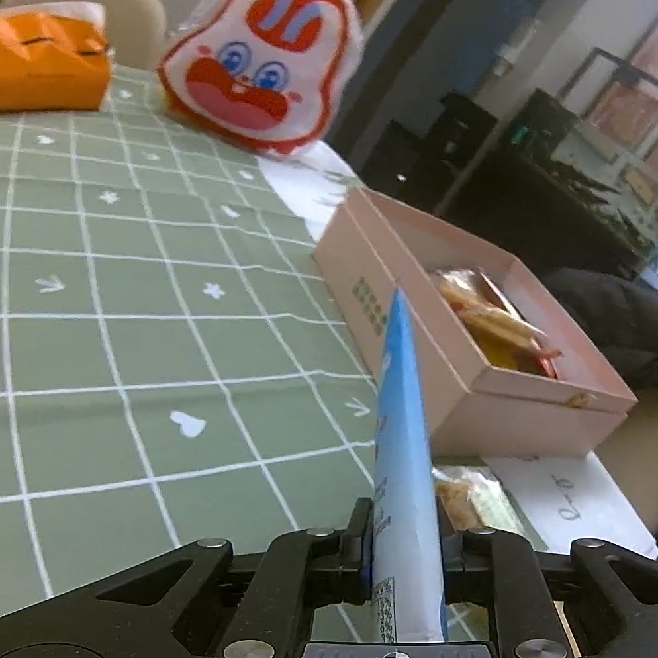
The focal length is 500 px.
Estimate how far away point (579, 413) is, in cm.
32.2
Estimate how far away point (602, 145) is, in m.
2.009
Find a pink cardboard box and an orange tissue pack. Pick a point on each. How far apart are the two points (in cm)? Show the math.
Pink cardboard box: pixel (482, 410), depth ≈ 26.1 cm
Orange tissue pack: pixel (59, 60), depth ≈ 28.7 cm
Gap in the image plane ≈ 45.2 cm
Depth gap = 28.7 − 26.1 = 2.6 cm
Total distance = √(gap in the image plane² + depth gap²) = √(45.2² + 2.6²) = 45.3 cm
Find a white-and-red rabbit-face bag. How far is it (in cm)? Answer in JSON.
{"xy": [265, 63], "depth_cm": 42.4}
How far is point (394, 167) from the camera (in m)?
2.215
